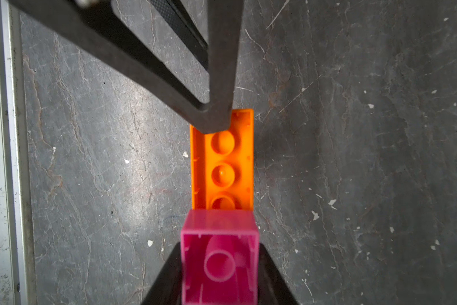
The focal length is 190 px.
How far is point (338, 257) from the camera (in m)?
0.233
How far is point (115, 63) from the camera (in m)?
0.068
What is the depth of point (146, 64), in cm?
7.1
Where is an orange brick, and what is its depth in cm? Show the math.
Pixel: (226, 160)
Edge pixels: (190, 159), (253, 159)
Span in the image = 253 - 190 = 63 px
Physical span ~ 3.2 cm
Distance from the camera = focal length * physical span / span in the image = 190 * 3.2 / 63 = 9.7 cm
